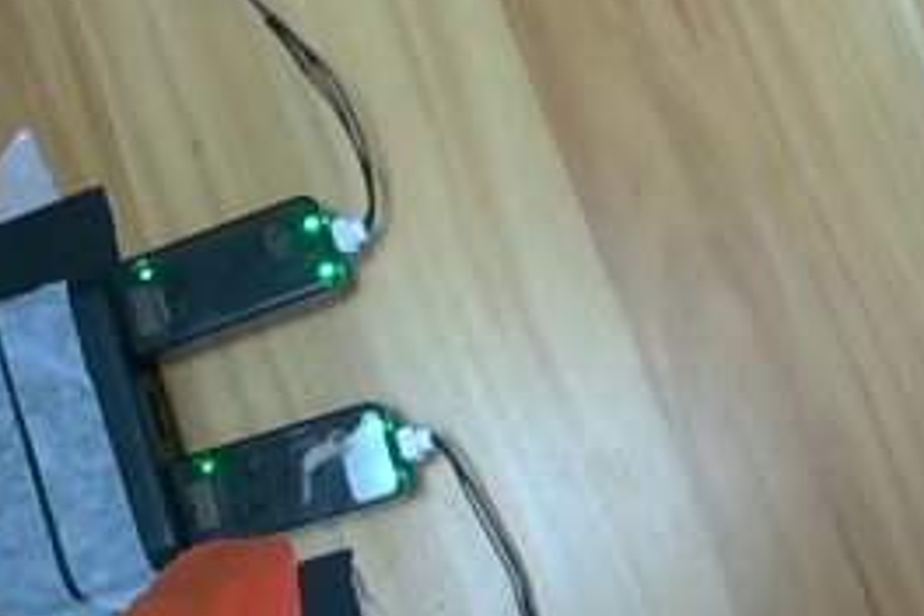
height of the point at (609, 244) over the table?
0.000 m
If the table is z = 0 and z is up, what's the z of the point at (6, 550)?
0.018 m
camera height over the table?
0.324 m
